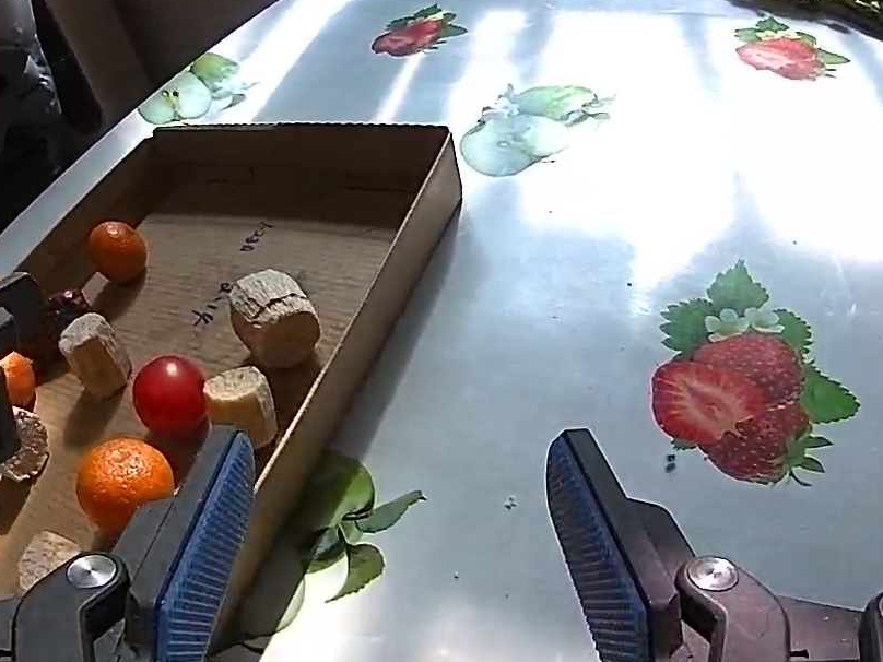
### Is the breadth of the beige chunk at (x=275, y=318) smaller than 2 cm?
Nope

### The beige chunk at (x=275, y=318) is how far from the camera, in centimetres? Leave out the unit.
24.2

